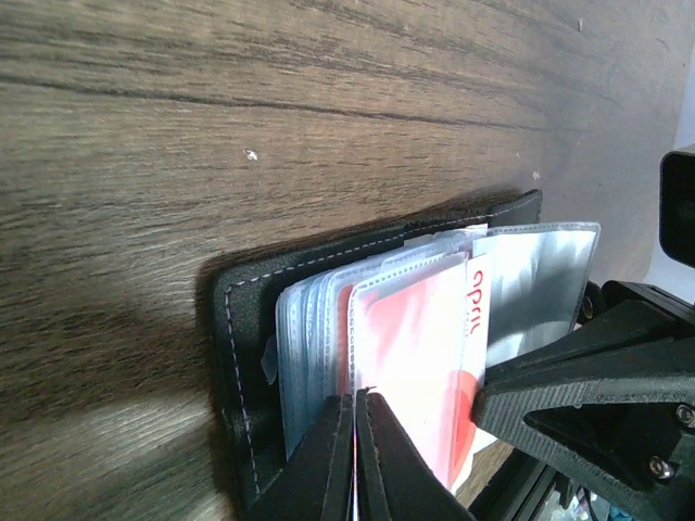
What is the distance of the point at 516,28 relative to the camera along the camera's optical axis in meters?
0.151

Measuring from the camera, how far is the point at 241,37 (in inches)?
2.89

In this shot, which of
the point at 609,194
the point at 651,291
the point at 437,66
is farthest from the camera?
the point at 609,194

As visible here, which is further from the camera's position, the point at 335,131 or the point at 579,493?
the point at 579,493

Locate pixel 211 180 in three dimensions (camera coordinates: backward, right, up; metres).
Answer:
(-0.074, -0.025, 0.015)

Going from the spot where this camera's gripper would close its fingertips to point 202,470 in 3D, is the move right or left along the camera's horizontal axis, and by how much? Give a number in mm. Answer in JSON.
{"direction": "left", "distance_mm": 30}

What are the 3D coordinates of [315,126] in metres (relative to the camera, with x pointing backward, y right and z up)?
(-0.090, -0.008, 0.029)

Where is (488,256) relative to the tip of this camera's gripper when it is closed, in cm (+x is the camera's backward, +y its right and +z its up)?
(-3.0, 4.0, 3.7)

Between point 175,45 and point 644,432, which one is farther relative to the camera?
point 644,432

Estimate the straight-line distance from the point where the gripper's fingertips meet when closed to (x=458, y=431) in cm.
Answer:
5.6

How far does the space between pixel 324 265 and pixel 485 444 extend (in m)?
0.111

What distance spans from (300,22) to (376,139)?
32 millimetres

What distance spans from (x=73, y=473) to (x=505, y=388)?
116mm

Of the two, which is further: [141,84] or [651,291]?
[651,291]

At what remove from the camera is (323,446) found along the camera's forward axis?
0.220 feet

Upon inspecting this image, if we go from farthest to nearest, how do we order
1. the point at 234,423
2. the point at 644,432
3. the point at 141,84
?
the point at 644,432 → the point at 234,423 → the point at 141,84

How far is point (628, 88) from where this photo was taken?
0.972 feet

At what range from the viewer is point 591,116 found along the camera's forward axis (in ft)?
0.790

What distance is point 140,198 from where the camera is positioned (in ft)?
0.216

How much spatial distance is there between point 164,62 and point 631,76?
1.109 feet

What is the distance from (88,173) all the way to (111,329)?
0.079 feet

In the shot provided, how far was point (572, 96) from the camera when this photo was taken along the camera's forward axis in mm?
210

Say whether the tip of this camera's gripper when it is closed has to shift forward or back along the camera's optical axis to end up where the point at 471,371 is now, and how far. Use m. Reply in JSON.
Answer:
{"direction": "forward", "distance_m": 0.037}

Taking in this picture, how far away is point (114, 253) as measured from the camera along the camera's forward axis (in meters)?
0.064

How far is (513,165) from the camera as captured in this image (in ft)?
0.558

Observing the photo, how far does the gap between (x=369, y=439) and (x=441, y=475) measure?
3.04 inches

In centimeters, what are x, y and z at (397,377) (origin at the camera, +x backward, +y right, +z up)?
(-10.5, 1.1, -2.8)
